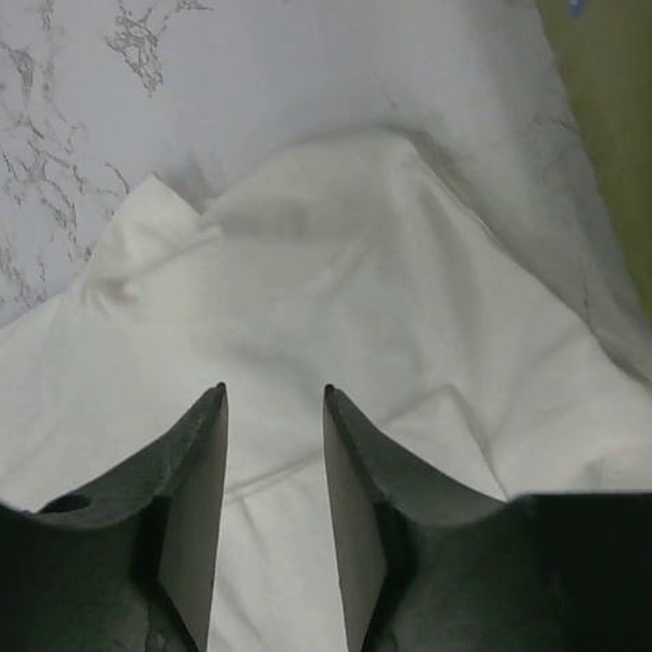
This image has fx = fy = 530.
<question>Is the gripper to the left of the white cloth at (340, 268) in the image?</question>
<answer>yes</answer>
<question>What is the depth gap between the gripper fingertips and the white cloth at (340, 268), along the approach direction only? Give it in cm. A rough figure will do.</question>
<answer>11 cm in the pointing direction.</answer>
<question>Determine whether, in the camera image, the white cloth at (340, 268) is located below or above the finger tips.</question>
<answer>In the camera image, the white cloth at (340, 268) is above the finger tips.</answer>
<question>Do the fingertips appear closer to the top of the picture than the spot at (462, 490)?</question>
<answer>Yes.</answer>
